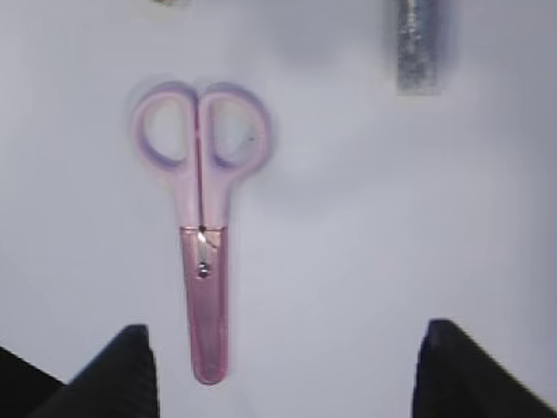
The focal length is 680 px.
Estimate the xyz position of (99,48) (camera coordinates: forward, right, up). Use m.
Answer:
(0.265, -0.069, 0.062)

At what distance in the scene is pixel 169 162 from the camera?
0.272 metres

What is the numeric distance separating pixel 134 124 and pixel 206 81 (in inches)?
1.32

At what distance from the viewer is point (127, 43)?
10.38 inches

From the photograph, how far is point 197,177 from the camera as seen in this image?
0.269 m

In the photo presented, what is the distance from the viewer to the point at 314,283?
27.9 centimetres

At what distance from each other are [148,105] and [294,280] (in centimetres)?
9.1

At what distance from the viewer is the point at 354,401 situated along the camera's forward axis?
0.290 meters

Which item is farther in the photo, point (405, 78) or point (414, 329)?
point (414, 329)

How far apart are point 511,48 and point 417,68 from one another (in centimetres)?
3.6

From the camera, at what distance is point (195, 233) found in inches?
10.79

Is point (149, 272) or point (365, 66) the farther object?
point (149, 272)

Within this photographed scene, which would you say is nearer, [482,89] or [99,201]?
[482,89]

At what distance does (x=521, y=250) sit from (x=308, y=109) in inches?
3.89

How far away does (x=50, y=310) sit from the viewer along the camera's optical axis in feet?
0.974

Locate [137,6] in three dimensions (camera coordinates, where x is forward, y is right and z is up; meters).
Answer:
(0.260, -0.054, 0.077)

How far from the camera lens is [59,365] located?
303 millimetres

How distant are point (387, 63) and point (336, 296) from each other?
0.095 metres

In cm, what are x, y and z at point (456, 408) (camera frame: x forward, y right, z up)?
(9.7, 2.5, -2.8)

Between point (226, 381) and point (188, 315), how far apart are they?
0.034m

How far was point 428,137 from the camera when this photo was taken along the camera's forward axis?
258 mm
